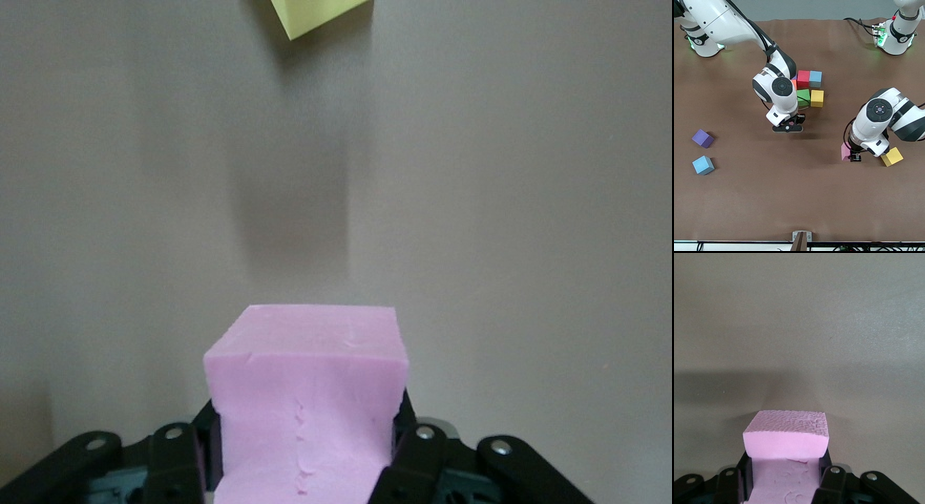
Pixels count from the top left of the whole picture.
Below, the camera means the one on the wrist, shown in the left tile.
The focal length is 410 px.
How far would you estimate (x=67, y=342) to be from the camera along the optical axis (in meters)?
0.280

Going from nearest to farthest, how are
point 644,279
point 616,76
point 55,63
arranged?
1. point 55,63
2. point 616,76
3. point 644,279

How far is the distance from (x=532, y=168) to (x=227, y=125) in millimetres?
207

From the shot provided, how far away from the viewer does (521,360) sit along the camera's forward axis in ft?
0.996

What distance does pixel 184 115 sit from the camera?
0.845 ft

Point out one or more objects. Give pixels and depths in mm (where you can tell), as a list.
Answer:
- pink block (304, 382): 124 mm
- yellow block (315, 11)

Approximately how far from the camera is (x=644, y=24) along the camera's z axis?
265mm

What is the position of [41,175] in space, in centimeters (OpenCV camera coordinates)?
(-19.1, -5.2, 25.9)

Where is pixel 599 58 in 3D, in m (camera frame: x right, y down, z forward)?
(0.172, -0.131, 0.267)

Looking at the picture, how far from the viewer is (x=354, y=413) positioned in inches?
4.96

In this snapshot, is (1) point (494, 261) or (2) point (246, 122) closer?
(2) point (246, 122)

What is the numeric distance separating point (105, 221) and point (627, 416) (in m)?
0.413

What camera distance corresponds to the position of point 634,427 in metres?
0.320

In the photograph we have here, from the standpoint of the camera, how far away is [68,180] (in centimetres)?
26.0

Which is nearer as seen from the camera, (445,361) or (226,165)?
(226,165)

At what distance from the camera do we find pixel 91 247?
0.882ft

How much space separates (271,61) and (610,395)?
1.142 ft

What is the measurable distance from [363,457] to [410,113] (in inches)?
8.38
